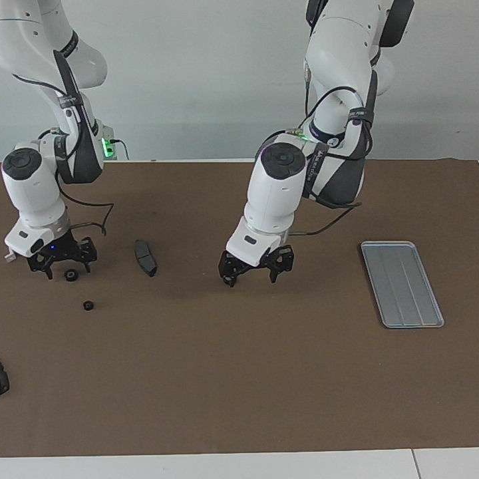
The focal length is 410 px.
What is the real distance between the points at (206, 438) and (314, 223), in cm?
60.6
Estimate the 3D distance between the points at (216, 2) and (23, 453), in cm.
149.1
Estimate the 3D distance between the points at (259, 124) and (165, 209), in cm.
99.4
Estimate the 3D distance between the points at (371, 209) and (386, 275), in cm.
21.2
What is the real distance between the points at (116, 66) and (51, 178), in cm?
107.9
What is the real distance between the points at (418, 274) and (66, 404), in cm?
87.3
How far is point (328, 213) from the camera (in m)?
1.132
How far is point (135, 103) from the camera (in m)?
1.806
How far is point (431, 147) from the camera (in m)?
2.100
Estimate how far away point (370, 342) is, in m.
0.917
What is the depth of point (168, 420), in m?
0.814
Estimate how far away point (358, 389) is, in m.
0.855
